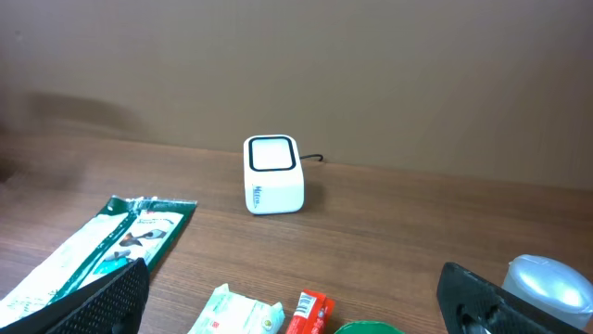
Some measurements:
Can you tell if the spot at column 343, row 104 is more than 11 inches away from the camera?
(A) No
(B) Yes
-> (B)
Tell me the distance between the camera and the spot at column 376, row 17.
(A) 39 inches
(B) 10 inches
(C) 5 inches
(D) 20 inches
-> (D)
How far into the scene is the spot at column 486, row 243, counting from the camera?
(A) 16 inches
(B) 27 inches
-> (A)
What distance is the spot at column 86, row 114 from the camera at?
(A) 19 inches
(B) 13 inches
(C) 30 inches
(D) 8 inches
-> (C)
How long would a straight line from the spot at column 486, row 243 to the spot at column 376, row 17 be?
(A) 15 inches
(B) 33 inches
-> (A)
